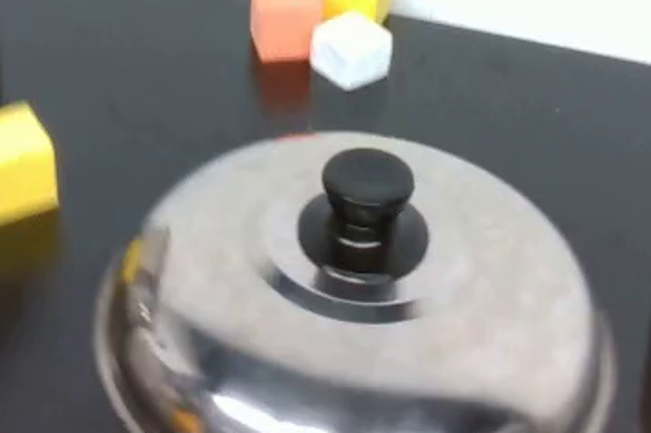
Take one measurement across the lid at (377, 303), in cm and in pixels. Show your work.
Actual size ≈ 20.7 cm
Edges: (98, 303), (591, 303)
Apparent size = 591 - 98 = 493 px
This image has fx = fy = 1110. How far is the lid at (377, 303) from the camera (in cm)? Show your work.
Distance from the camera = focal length × actual size / apparent size = 1110 × 20.7 / 493 = 46.6 cm
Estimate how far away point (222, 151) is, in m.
0.576
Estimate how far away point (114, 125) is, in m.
0.583
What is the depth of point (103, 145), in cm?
57.0
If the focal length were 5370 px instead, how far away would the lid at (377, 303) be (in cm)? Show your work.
Distance from the camera = focal length × actual size / apparent size = 5370 × 20.7 / 493 = 225.5 cm
